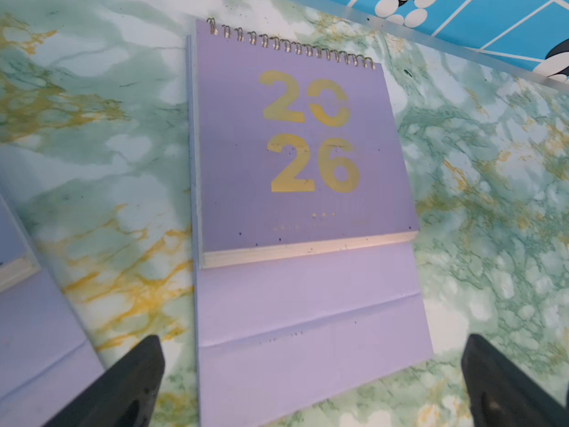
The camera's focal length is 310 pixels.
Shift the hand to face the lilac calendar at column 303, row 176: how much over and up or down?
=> For a straight-on approach to the lilac calendar at column 303, row 176, shift the end effector 2 millimetres left and 1 millimetre up.
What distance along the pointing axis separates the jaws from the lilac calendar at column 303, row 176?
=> In the gripper's forward direction, the gap from the tips to the lilac calendar at column 303, row 176 measures 112 millimetres.
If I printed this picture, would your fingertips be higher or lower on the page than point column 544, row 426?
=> The fingertips are higher in the picture.
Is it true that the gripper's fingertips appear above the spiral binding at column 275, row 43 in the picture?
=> No.
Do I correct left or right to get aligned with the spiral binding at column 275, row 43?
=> With the gripper as reference, the spiral binding at column 275, row 43 sits to the left.
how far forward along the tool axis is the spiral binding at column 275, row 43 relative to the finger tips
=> The along-axis distance from the fingertips to the spiral binding at column 275, row 43 works out to 172 millimetres.
